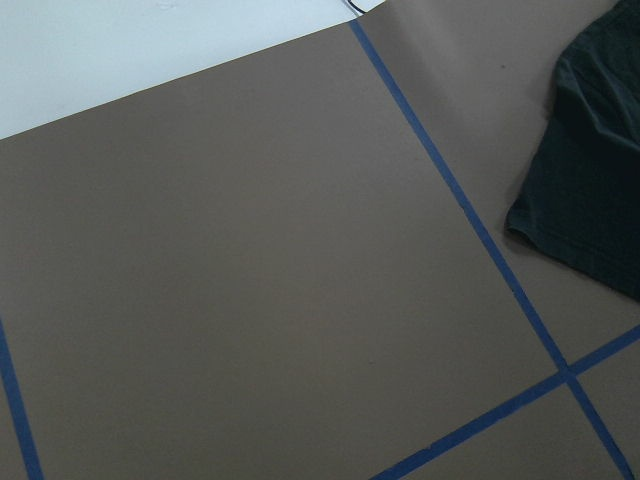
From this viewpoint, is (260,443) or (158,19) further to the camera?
(158,19)

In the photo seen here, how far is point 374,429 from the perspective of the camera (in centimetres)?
36.5

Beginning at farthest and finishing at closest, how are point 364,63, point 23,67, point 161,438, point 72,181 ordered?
point 23,67 → point 364,63 → point 72,181 → point 161,438

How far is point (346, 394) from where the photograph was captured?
372 millimetres

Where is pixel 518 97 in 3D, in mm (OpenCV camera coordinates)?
(202, -148, 474)

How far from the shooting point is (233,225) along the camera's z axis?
0.413m

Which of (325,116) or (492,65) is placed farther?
(492,65)

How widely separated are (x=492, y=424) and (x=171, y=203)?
12.94 inches

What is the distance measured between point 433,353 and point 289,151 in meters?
0.223

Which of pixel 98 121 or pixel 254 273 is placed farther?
pixel 98 121

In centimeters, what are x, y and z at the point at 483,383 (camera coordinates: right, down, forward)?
(13.4, 11.6, 38.2)

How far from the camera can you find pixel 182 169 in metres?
0.427

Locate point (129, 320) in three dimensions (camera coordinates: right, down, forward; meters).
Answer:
(-0.157, 0.064, 0.381)

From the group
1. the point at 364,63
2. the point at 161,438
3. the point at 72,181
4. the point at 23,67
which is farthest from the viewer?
the point at 23,67

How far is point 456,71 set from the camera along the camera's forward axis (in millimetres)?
480

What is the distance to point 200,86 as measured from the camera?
456 millimetres

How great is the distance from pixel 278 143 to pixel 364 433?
0.266 m

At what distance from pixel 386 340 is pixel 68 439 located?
0.257 meters

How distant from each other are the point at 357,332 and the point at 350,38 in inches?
11.96

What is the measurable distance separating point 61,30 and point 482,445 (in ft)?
2.144

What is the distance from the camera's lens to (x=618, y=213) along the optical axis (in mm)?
438

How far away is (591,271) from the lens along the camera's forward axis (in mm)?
418

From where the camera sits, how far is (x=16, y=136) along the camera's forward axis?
42.8 centimetres
